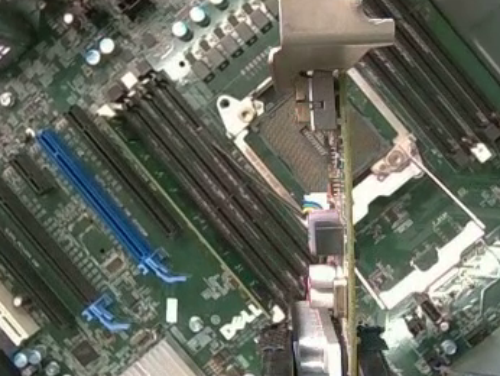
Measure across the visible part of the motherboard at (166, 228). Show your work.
Actual size ≈ 30.8 cm
Opposite edges: (8, 358), (436, 8)
Size in the image = √((436 − 8)² + (358 − 8)²) = 553 px
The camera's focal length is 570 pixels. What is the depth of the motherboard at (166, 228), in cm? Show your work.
Distance from the camera = focal length × actual size / size in the image = 570 × 30.8 / 553 = 31.7 cm
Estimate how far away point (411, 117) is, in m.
0.306
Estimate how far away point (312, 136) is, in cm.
30.9
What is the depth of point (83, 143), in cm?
31.5
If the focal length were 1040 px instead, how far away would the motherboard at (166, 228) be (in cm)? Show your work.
Distance from the camera = focal length × actual size / size in the image = 1040 × 30.8 / 553 = 57.9 cm
